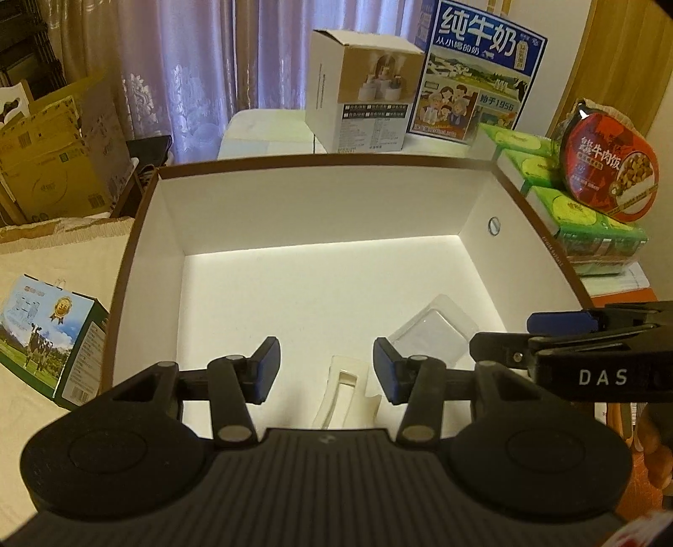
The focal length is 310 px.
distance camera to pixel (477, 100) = 0.478 m
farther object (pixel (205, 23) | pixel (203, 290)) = pixel (205, 23)
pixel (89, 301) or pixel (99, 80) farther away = pixel (99, 80)
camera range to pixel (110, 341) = 0.144 m
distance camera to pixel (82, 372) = 0.398 m
